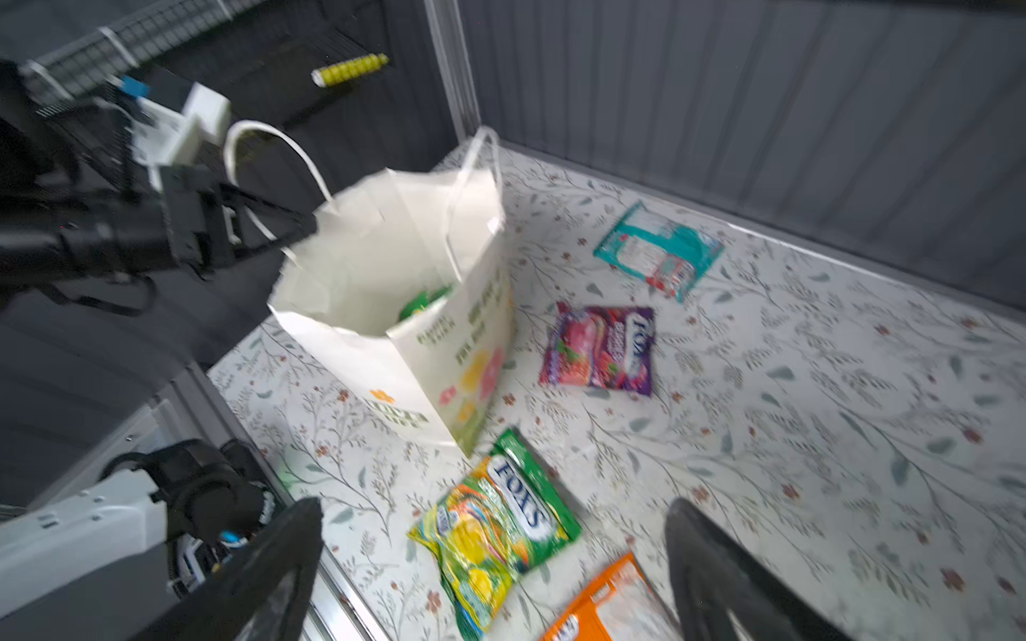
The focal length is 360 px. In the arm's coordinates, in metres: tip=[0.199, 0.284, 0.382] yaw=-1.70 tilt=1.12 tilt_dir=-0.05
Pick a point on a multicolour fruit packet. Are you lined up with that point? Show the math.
Multicolour fruit packet: at (500, 524)
Spot straight below the gripper: (550, 578)
Error right in the picture ≈ -0.048 m
Error up in the picture ≈ 0.045 m
Picture right, in the arm's axes = (cos(yaw), sin(yaw)) = (cos(-1.70), sin(-1.70)) = (-0.129, -0.992)
Picture up, in the arm's axes = (-sin(yaw), cos(yaw)) = (0.992, -0.129)
Move = error right × picture right + error up × picture up = -0.048 × (-0.129, -0.992) + 0.045 × (0.992, -0.129) = (0.051, 0.042) m
Goal = tip + move = (0.199, 0.284) + (0.051, 0.042) = (0.250, 0.326) m
Distance to move = √(0.051² + 0.042²) = 0.066 m
Lined up (within 0.02 m)? 0.066 ≥ 0.02, so no
